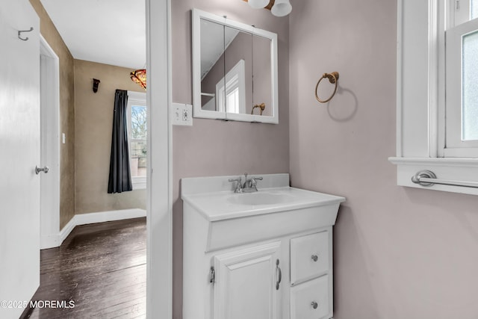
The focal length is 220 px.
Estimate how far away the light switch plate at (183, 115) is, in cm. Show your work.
Endpoints: (182, 103), (182, 125)
True span ~ 13.0 cm
Apparent span = 125 - 103 = 22 px
Distance from the camera = focal length * true span / apparent span = 220 * 13.0 / 22 = 130.0 cm
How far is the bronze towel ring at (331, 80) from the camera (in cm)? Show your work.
Endpoints: (328, 72), (323, 103)
True span ~ 17.9 cm
Apparent span = sqrt((328 - 323)**2 + (103 - 72)**2) = 31 px
Distance from the camera = focal length * true span / apparent span = 220 * 17.9 / 31 = 127.0 cm
